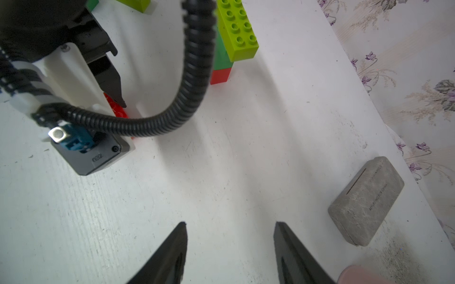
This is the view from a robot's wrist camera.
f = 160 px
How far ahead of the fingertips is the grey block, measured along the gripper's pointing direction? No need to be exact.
129 millimeters
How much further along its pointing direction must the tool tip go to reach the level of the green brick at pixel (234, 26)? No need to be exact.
153 millimeters
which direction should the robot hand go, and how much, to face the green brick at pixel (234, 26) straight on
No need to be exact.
right 4 millimeters / up 116 millimeters
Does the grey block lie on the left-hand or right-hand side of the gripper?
right
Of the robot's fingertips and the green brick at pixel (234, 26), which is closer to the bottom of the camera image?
the robot's fingertips
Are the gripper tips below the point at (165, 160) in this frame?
yes
